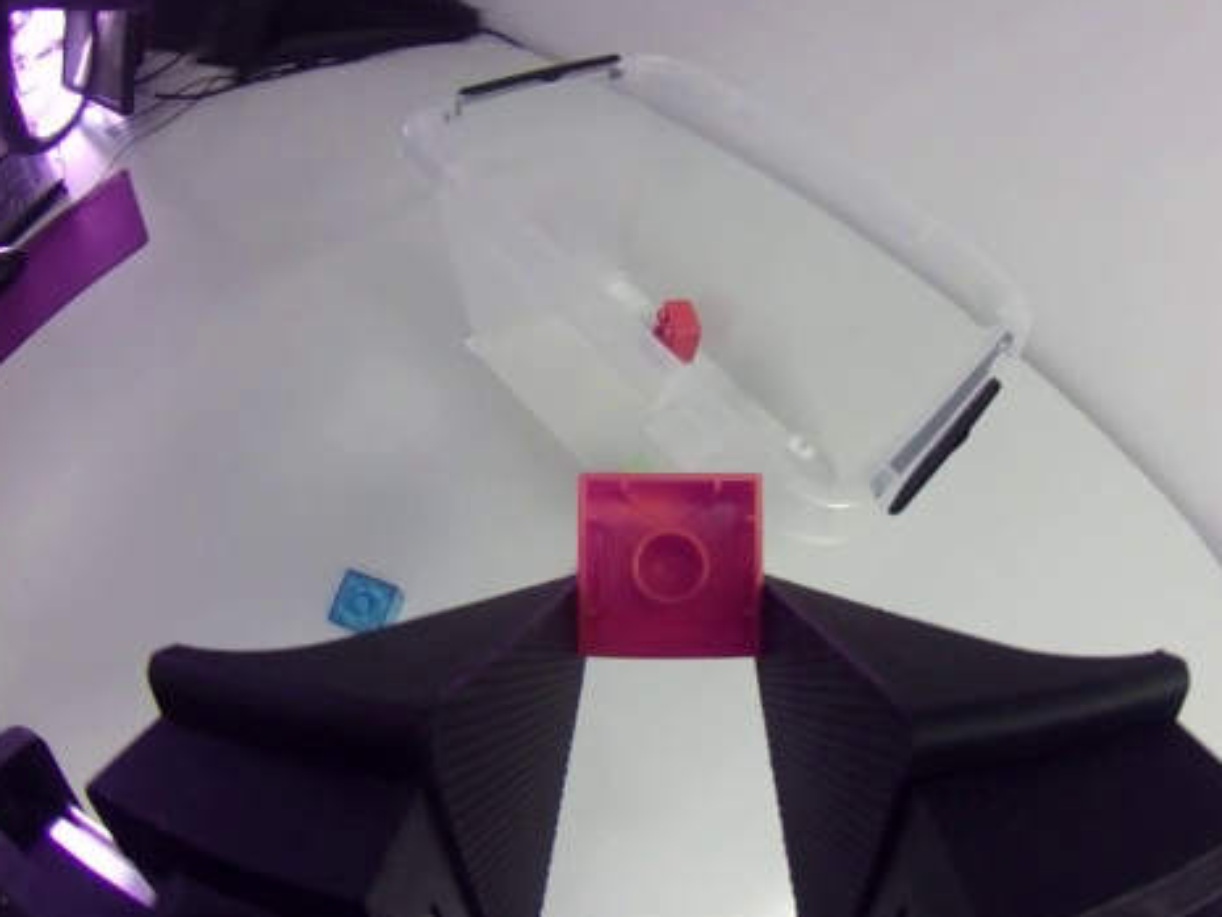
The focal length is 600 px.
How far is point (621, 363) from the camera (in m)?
0.194
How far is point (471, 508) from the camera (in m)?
0.333
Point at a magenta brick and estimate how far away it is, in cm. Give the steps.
Position in the image: (674, 560)
Edge pixels: (579, 564), (760, 564)
Span in pixels = 760 − 579 = 181 px
Physical span ≈ 3.2 cm
Depth = focal length × physical span ÷ span in pixels = 600 × 3.2 ÷ 181 = 10.6 cm
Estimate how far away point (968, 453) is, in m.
0.425
